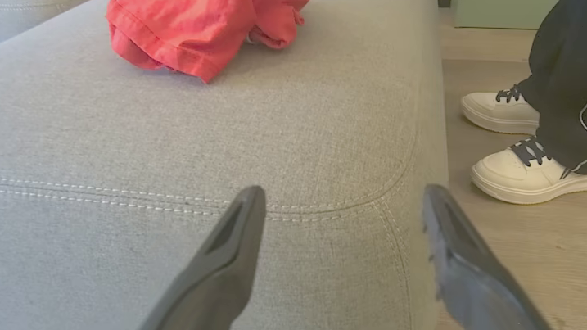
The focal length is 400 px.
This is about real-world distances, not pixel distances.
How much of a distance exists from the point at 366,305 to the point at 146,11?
294 millimetres

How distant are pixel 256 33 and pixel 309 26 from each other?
0.281 feet

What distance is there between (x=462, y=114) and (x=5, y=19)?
0.950 metres

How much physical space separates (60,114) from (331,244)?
23.9cm

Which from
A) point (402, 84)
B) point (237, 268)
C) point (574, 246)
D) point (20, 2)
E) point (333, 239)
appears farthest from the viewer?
point (20, 2)

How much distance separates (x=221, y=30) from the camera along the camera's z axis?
33.2cm

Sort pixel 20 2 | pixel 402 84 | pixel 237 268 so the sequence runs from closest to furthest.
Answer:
pixel 237 268
pixel 402 84
pixel 20 2

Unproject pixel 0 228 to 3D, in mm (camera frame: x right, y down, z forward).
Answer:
(-213, 47, 324)

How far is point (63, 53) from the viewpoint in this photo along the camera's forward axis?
0.418 metres

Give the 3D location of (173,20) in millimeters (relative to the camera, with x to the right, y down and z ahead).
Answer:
(-99, -120, 345)

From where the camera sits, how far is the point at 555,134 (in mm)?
647

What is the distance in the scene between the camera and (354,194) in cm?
27.0

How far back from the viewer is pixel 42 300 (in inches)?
13.89

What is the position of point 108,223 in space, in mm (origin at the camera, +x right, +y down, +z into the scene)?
(-124, 39, 293)

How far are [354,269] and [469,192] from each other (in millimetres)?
565

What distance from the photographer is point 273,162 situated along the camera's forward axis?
28.1cm

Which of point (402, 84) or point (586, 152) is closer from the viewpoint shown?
point (402, 84)

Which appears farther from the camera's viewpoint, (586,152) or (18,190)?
(586,152)

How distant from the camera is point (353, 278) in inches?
10.57

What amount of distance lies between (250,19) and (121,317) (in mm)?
259

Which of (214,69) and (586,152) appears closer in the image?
(214,69)

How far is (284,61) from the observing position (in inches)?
14.41

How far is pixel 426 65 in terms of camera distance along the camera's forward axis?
1.373 ft
